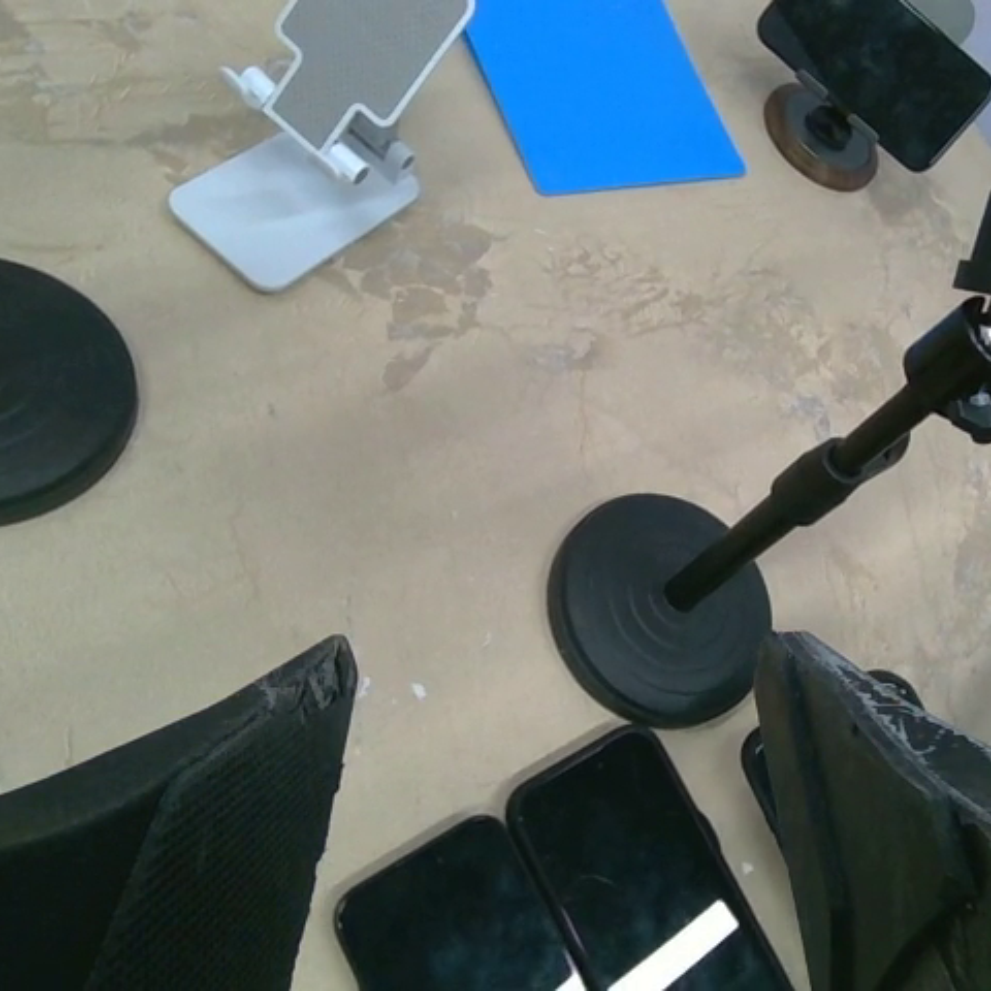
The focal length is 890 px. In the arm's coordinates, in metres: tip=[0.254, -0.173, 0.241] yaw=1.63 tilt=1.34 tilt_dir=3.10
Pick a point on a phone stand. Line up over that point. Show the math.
Phone stand: pixel (347, 50)
Spot straight below the gripper: (361, 834)
Error right in the image ≈ -0.063 m
Error up in the image ≈ 0.294 m
Image right, in the arm's axes = (cos(yaw), sin(yaw)) = (cos(1.63), sin(1.63)) = (-0.059, 0.998)
Image up, in the arm's axes = (-sin(yaw), cos(yaw)) = (-0.998, -0.059)
Move = error right · image right + error up · image up = -0.063 · (-0.059, 0.998) + 0.294 · (-0.998, -0.059) = (-0.290, -0.080) m
Goal = tip + move = (0.254, -0.173) + (-0.290, -0.080) = (-0.036, -0.253) m
Distance to move = √((-0.290)² + (-0.080)²) = 0.301 m
Lined up to begin with (within 0.02 m)? 0.301 ≥ 0.02, so no
